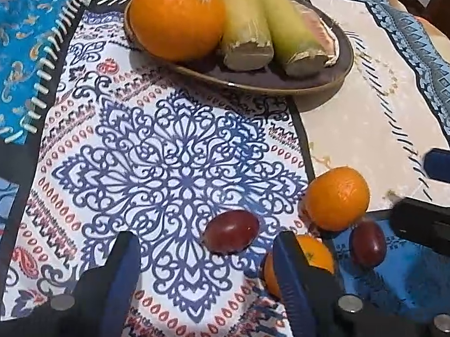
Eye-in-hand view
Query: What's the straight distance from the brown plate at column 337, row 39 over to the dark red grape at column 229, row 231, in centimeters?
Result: The direct distance between the brown plate at column 337, row 39 and the dark red grape at column 229, row 231 works out to 20.6 centimeters.
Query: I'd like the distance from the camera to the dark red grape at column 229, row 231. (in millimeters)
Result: In this image, the depth of the dark red grape at column 229, row 231 is roughly 156 millimeters.
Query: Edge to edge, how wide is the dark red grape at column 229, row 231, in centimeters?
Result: The width across the dark red grape at column 229, row 231 works out to 2.1 centimeters.
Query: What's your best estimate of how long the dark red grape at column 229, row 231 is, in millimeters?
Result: The longest measurement of the dark red grape at column 229, row 231 is around 29 millimeters.
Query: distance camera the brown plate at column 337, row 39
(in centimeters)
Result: Measured from the camera, the brown plate at column 337, row 39 is 26.6 centimeters away.
